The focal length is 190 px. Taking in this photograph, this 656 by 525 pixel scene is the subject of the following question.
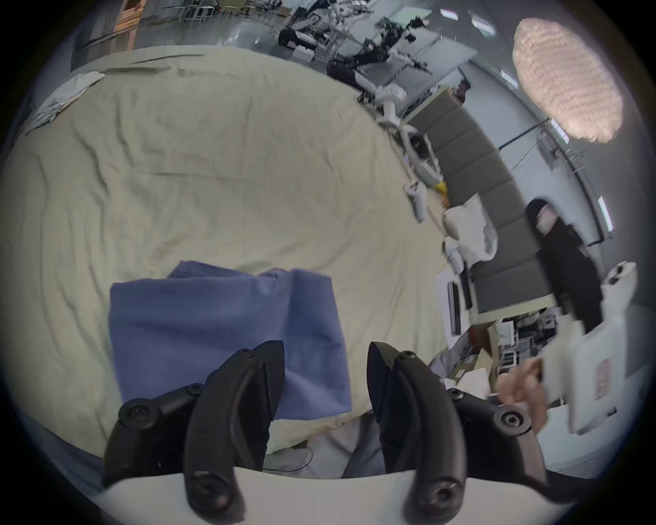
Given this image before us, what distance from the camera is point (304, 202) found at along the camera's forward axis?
29.8 centimetres

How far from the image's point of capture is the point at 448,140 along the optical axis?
0.717 metres

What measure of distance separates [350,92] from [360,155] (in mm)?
542

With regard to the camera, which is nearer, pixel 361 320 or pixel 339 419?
pixel 339 419

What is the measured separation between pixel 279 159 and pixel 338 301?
254mm

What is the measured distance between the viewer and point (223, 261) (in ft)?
0.670

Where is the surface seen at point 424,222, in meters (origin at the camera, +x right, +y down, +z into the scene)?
(0.292, -0.125, 0.538)

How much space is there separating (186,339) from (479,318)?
0.924 meters

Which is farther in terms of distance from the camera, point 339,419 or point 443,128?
point 443,128

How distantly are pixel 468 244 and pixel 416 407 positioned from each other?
0.745m

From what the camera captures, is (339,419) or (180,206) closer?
(180,206)

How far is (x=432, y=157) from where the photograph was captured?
0.619 m

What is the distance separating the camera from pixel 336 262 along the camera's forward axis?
0.298 m

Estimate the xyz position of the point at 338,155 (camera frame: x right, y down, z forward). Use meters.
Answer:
(0.023, -0.243, 0.395)

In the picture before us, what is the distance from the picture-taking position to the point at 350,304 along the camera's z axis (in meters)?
0.287

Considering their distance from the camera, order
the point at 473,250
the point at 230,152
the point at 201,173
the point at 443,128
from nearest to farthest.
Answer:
the point at 201,173 → the point at 230,152 → the point at 473,250 → the point at 443,128

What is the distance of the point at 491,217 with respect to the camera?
0.596 metres

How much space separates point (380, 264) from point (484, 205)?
26.14 inches

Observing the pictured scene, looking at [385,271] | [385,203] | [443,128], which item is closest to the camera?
[385,271]

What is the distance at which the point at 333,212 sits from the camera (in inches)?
12.92

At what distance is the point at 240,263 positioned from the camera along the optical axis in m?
0.216

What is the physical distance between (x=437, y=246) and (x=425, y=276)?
168 millimetres

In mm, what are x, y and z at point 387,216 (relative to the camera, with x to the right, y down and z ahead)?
(134, -105, 421)
